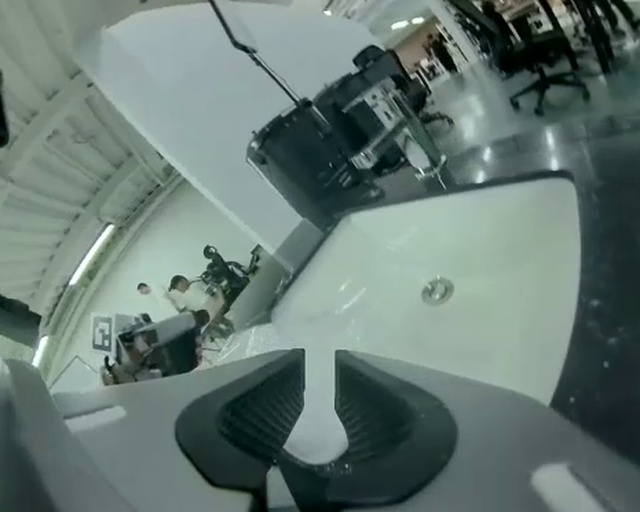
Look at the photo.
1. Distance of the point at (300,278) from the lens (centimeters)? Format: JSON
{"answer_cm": 44.9}
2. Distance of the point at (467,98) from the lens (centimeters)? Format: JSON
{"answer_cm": 195.0}
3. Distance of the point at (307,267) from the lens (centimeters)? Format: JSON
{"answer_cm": 45.7}
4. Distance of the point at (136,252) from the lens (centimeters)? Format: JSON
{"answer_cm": 334.6}
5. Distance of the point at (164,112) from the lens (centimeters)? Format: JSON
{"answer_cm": 75.7}
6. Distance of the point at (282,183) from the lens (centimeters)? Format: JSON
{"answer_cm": 132.1}
